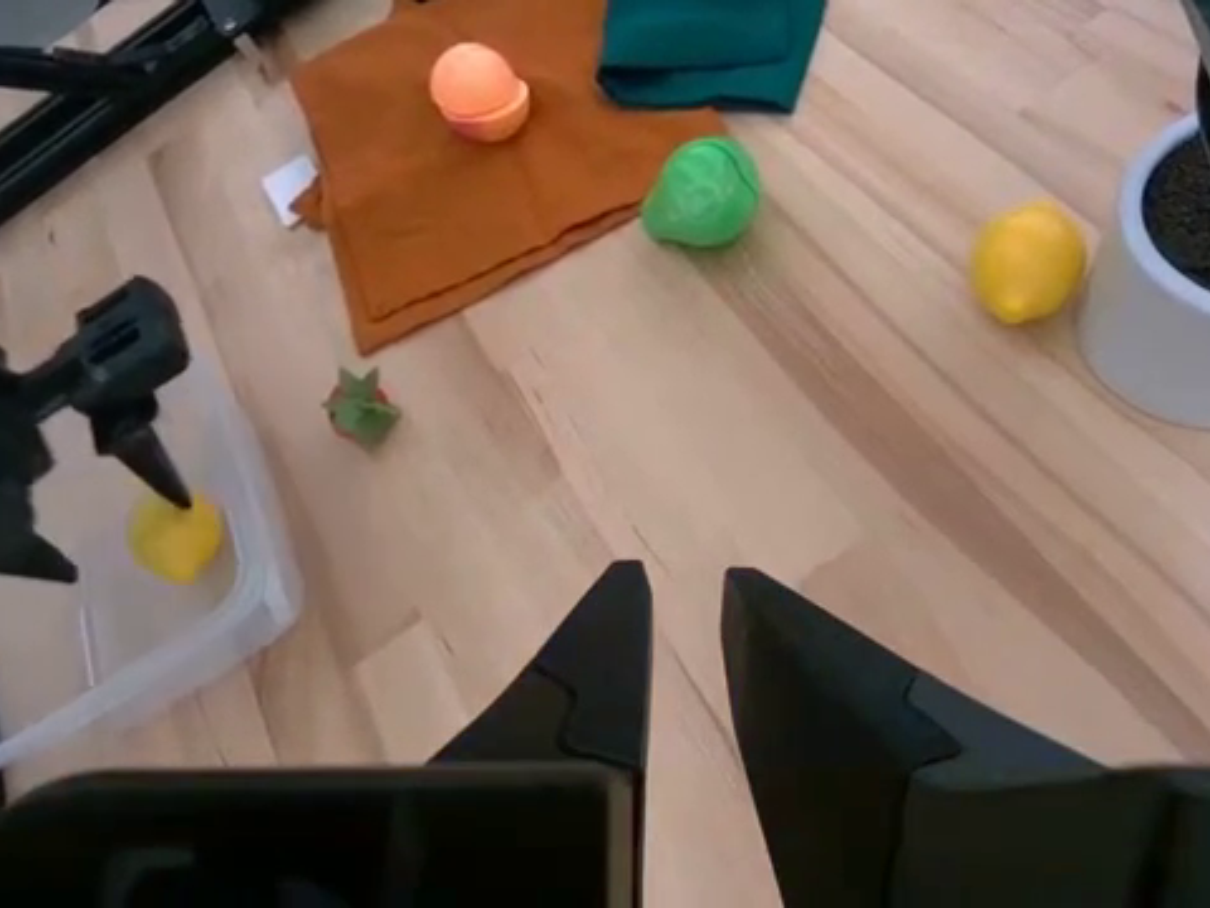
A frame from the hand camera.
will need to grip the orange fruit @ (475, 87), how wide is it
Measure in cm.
Roughly 5.9 centimetres.
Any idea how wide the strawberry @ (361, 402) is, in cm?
Roughly 3.6 centimetres.
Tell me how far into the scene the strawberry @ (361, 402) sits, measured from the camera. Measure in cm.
Roughly 41.2 centimetres.
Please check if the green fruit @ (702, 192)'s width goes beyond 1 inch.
Yes.
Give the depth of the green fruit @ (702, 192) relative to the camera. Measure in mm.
Roughly 382 millimetres.
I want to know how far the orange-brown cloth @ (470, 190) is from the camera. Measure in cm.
Roughly 47.9 centimetres.
